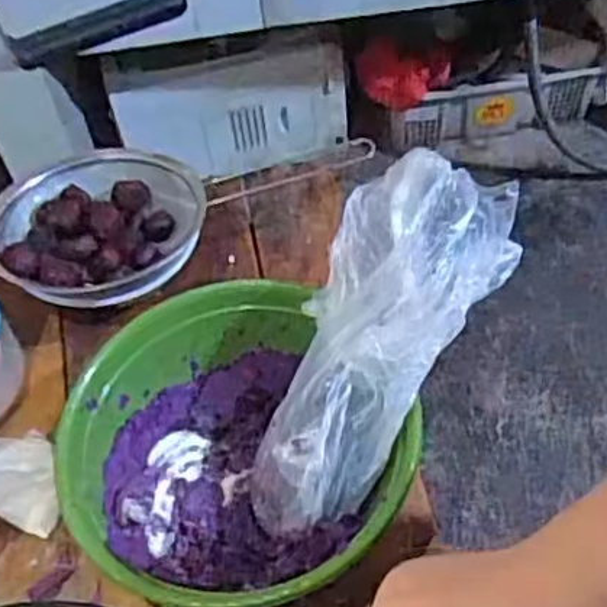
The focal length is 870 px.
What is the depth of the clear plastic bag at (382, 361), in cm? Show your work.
Edge pixels: (471, 174), (254, 510)
True span ≈ 27.2 cm
Apparent span = √((471 − 254)² + (510 − 174)²) = 400 px
Distance = focal length × true span / apparent span = 870 × 27.2 / 400 = 59.2 cm
